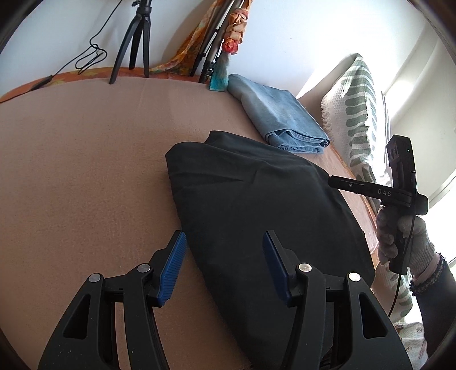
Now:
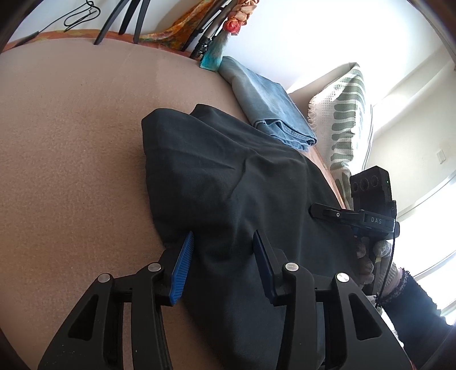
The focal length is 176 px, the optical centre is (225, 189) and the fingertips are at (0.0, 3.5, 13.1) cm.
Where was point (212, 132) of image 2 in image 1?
[224, 153]
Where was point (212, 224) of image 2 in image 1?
[226, 229]
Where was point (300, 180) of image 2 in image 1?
[310, 184]
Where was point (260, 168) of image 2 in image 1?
[270, 176]
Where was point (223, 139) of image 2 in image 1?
[235, 157]
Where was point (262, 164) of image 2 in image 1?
[272, 172]
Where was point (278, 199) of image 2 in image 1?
[288, 201]
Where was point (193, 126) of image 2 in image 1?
[206, 152]
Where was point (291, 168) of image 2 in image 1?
[300, 174]
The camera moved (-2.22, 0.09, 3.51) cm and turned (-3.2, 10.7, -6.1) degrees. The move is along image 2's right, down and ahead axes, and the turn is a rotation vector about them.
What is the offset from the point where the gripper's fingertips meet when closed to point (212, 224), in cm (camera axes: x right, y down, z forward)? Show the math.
Same point in image 1: (226, 229)
Lens distortion: small
Corrected for the turn = (226, 229) rotated by (3.2, -10.7, 6.1) degrees = (189, 218)
Shift in x = 189 - 212 = -23 px
Pixels from centre = 189 - 225 = -36 px
Depth = (focal length * move right - pixels from centre * move ahead) / shift = (176 * (-2.22) - (-36) * 3.51) / (-23) = (-390.72 - (-126.36)) / (-23) = -264.36 / (-23) = 11.5 cm
Right of the camera = (x - centre x) * depth / focal length = (212 - 225) * 11.5 / 176 = -0.8 cm
Down from the camera = (y - centre y) * depth / focal length = (224 - 189) * 11.5 / 176 = 2.3 cm
From the fingertips = (right, down, depth) - fingertips = (-0.8, 2.3, 11.5) - (0.0, 3.5, 13.1) = (-0.8, -1.2, -1.6) cm
Would closing now pinch that exact spot? maybe
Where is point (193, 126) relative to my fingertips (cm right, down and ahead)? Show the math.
Same point in image 1: (206, 152)
Lens distortion: too large to triangulate
Depth: about 14.1 cm
Right of the camera: about -2.7 cm
Down from the camera: about -5.3 cm
From the fingertips = (right, down, depth) - fingertips = (-2.7, -5.3, 14.1) - (0.0, 3.5, 13.1) = (-2.7, -8.8, 1.0) cm
Would closing now pinch that exact spot? no
